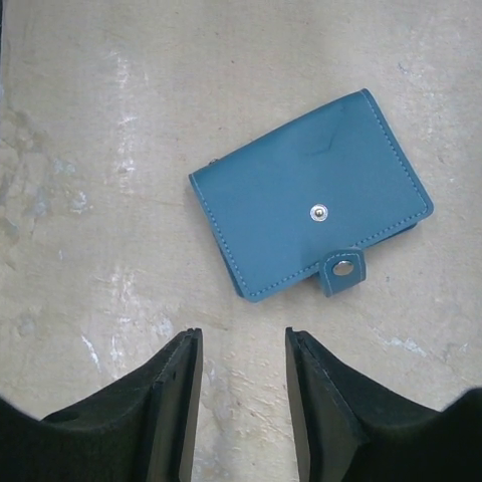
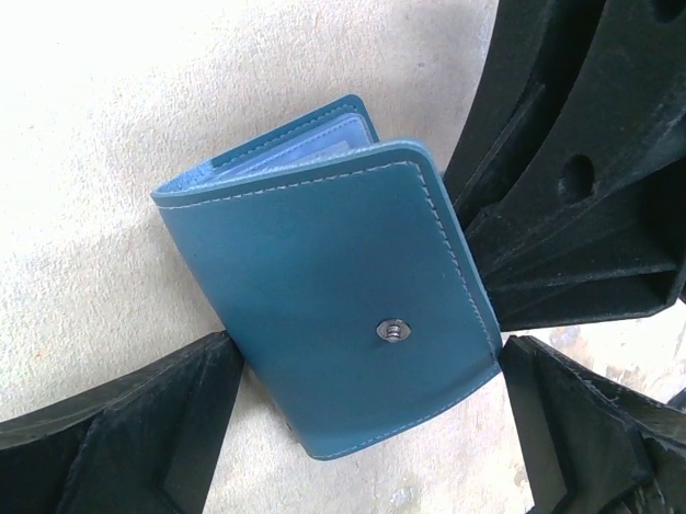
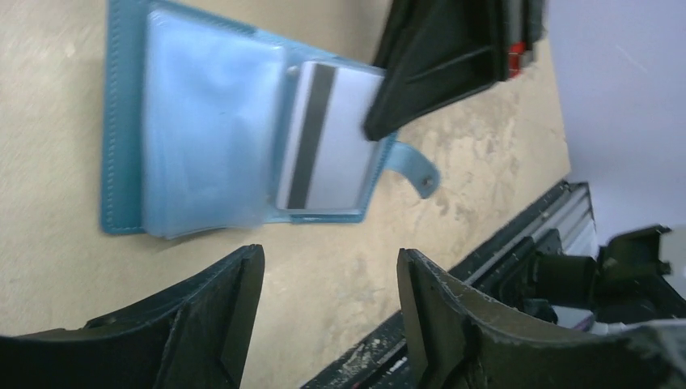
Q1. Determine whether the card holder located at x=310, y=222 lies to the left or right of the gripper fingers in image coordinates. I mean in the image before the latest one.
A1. Left

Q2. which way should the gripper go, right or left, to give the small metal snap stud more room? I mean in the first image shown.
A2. Left

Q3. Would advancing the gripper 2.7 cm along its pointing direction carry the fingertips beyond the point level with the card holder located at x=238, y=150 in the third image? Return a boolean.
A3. False

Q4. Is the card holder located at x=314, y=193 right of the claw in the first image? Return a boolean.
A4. True

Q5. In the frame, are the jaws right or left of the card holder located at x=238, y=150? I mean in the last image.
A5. Right

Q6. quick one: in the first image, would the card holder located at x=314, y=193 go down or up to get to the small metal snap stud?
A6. Down

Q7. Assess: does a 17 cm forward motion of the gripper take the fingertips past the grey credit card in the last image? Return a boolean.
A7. True

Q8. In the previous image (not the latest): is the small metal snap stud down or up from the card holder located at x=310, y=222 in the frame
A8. Down

